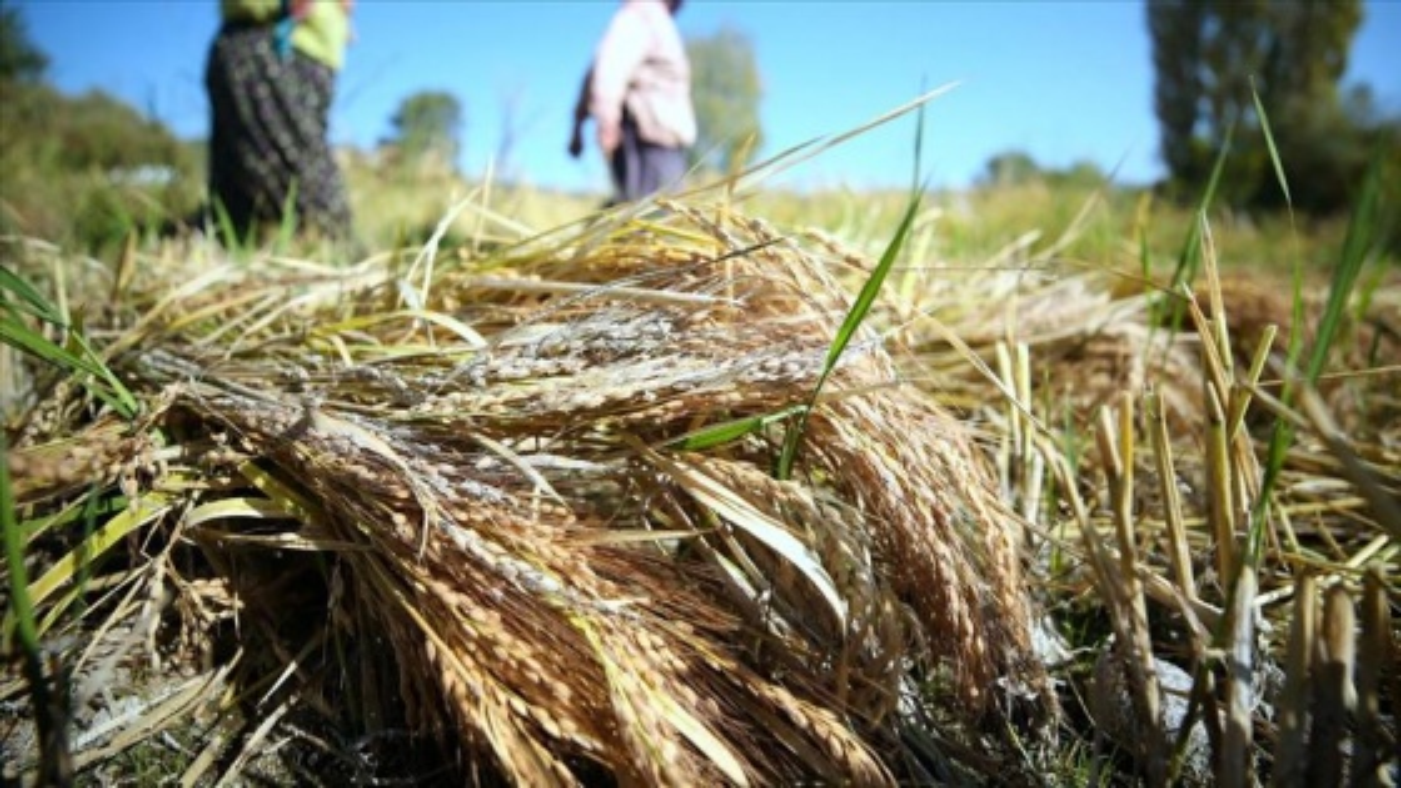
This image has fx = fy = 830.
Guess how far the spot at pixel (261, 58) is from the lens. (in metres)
It's 3.842 m away.

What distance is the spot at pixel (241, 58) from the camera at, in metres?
It's 3.841 m away.

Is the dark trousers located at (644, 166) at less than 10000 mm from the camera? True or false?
true

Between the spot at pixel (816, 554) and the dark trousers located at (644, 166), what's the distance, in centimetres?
358.4 cm or so.

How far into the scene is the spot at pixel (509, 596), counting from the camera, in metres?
It's roughly 1.096 m from the lens.

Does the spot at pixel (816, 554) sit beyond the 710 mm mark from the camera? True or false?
true

